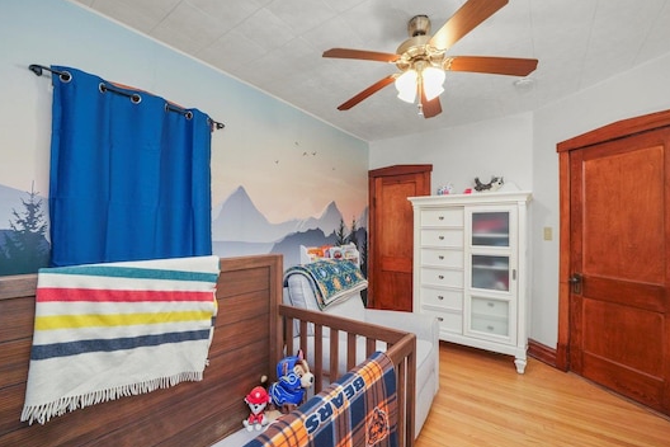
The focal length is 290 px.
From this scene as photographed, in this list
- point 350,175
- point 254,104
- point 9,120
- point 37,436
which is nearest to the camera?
point 37,436

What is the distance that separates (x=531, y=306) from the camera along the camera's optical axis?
2.80 metres

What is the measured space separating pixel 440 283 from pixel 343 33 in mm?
2337

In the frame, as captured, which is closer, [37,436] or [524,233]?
[37,436]

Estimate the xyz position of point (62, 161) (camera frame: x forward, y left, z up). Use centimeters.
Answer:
(135, 130, 29)

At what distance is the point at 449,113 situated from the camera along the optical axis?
2.91 meters

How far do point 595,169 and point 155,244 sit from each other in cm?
329

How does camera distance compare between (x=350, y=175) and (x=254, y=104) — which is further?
(x=350, y=175)

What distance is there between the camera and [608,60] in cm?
199

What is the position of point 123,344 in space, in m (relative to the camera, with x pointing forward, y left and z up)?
(0.94, 0.71, -0.41)

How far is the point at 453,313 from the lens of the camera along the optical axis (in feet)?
9.20

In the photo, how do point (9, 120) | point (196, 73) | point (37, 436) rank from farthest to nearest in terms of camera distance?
point (196, 73) → point (9, 120) → point (37, 436)

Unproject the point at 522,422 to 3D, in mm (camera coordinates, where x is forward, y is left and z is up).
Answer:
(1811, -1187, -1266)

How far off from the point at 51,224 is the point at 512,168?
360cm

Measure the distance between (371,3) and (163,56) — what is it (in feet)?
4.24

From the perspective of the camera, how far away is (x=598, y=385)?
88.9 inches

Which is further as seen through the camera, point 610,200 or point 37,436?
point 610,200

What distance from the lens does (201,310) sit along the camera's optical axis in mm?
1119

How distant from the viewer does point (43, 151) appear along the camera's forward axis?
1355 mm

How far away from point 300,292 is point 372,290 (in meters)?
1.90

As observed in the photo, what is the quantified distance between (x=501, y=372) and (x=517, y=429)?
2.52 feet

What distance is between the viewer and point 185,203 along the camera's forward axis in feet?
5.98

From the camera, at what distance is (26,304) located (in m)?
0.82
